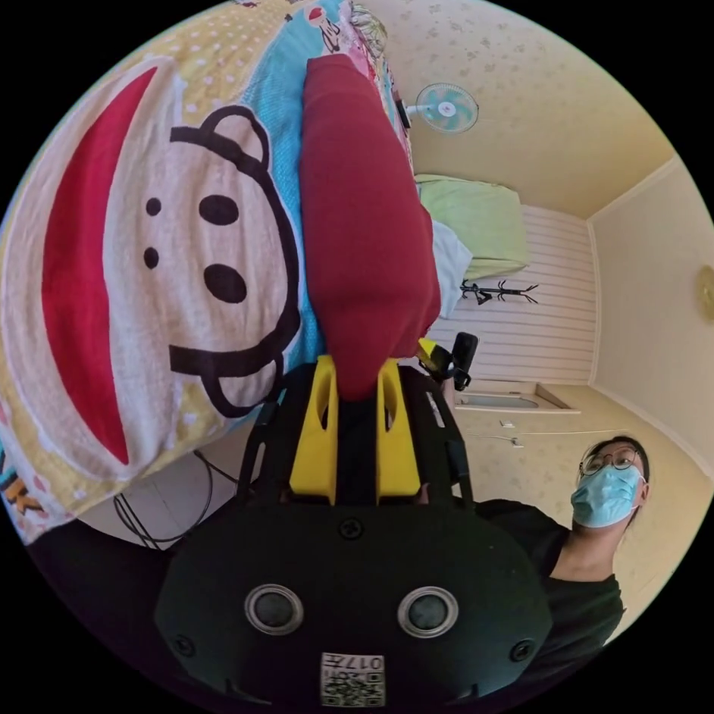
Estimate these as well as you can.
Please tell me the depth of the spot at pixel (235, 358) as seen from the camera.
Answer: 3.4 in
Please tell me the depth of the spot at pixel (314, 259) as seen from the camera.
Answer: 4.7 in
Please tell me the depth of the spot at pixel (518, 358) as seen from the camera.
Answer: 75.6 in
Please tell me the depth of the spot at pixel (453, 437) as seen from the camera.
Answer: 3.0 in
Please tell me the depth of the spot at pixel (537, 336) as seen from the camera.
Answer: 70.4 in
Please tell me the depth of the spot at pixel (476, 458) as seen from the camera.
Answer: 33.8 in
